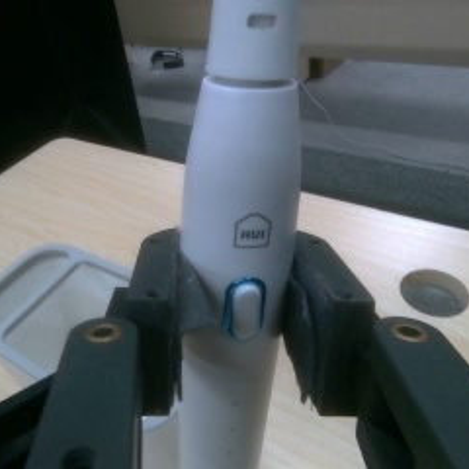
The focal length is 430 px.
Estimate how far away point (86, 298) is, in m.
0.289
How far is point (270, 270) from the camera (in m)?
0.088
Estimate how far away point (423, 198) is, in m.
1.380
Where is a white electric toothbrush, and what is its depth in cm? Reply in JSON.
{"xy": [241, 190], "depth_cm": 8.1}
